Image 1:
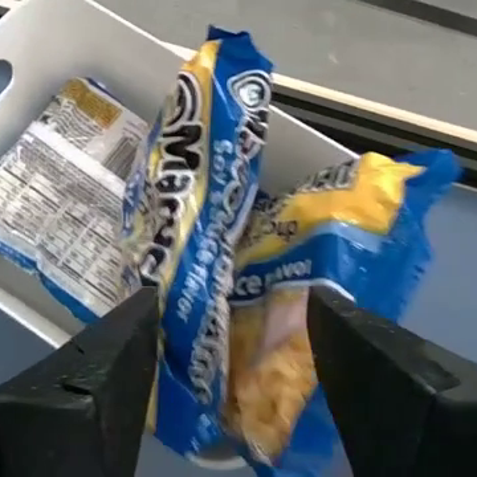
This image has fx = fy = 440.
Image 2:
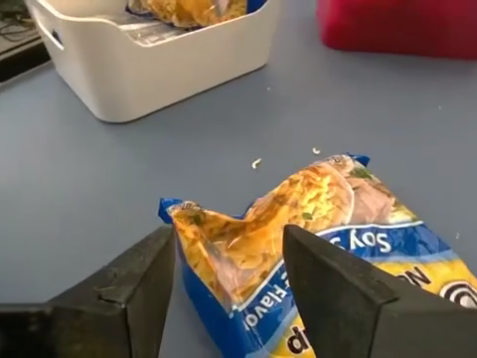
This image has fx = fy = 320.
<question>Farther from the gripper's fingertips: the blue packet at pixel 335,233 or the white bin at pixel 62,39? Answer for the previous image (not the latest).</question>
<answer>white bin</answer>
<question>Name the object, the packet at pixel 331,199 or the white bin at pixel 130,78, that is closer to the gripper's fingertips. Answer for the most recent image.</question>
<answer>packet</answer>
